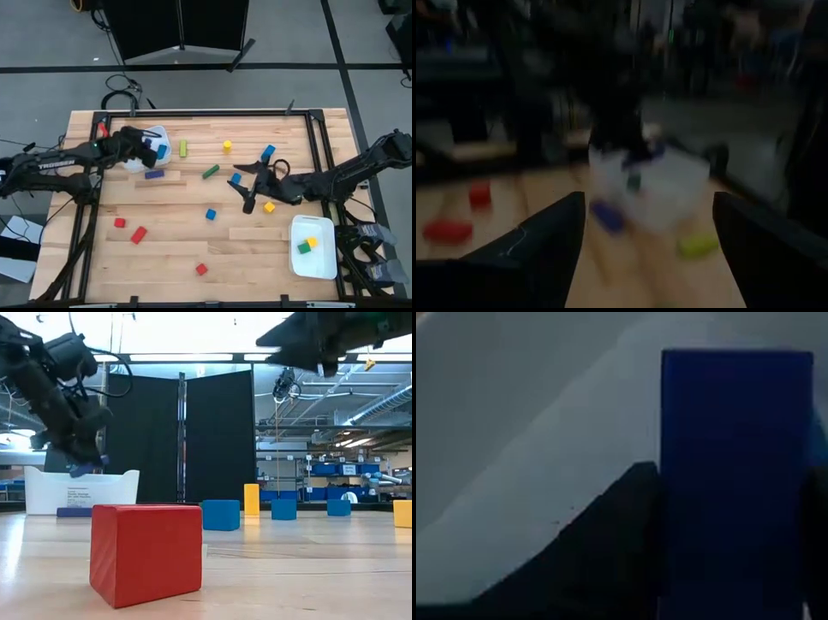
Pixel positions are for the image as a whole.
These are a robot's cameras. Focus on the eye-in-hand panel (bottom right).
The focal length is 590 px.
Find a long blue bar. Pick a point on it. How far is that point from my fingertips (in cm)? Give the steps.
Where the fingertips would meet: pixel (734, 494), depth: about 11.0 cm
Long blue bar: pixel (729, 495), depth: about 8.8 cm
Forward = object depth - fingertip depth = 8.8 - 11.0 = -2.2 cm
Right of the fingertips: about -0.3 cm
Down from the fingertips: about -0.3 cm
Straight-line distance = sqrt(forward^2 + right^2 + down^2) = sqrt((-2.2)^2 + (-0.3)^2 + (-0.3)^2) = 2.2 cm
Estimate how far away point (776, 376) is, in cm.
8.8
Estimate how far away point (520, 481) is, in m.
0.19
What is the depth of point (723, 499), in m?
0.09
